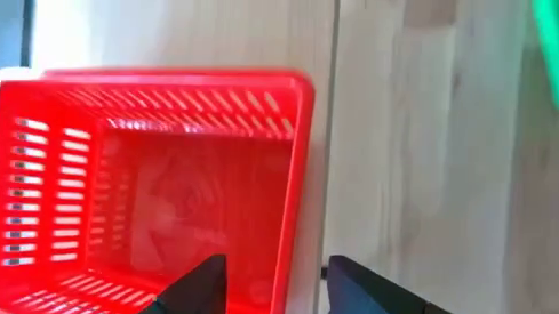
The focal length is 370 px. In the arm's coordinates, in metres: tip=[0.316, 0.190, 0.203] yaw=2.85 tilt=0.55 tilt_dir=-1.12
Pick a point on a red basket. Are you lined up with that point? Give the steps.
Red basket: at (148, 159)
Spot straight below the gripper: (364, 242)
Offset right in the image ≈ -0.098 m
Offset up in the image ≈ 0.052 m
Image right, in the arm's axes = (cos(yaw), sin(yaw)) = (cos(2.85), sin(2.85)) = (-0.958, 0.287)
Image up, in the arm's axes = (-sin(yaw), cos(yaw)) = (-0.287, -0.958)
Move = offset right × image right + offset up × image up = -0.098 × (-0.958, 0.287) + 0.052 × (-0.287, -0.958) = (0.079, -0.078) m
Target = tip + move = (0.316, 0.190) + (0.079, -0.078) = (0.395, 0.112) m
Distance to move = √(0.079² + (-0.078)²) = 0.111 m
Lined up (within 0.02 m)? 0.111 ≥ 0.02, so no
